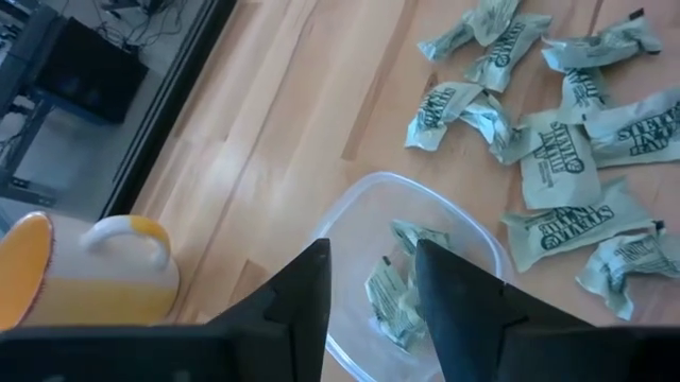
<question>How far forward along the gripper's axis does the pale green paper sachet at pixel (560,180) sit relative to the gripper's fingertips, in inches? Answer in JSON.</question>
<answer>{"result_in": 2.5}</answer>
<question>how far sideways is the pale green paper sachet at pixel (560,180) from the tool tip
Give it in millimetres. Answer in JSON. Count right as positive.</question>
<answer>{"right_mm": 96}</answer>
